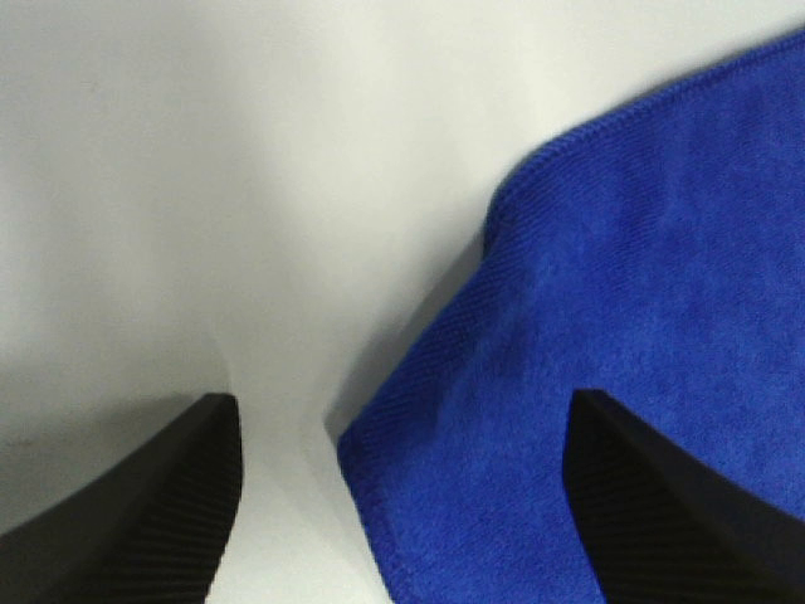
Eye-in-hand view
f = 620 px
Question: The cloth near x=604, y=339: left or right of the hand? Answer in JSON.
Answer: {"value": "right"}

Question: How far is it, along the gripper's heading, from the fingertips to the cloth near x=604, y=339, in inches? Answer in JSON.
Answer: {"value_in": 1.7}

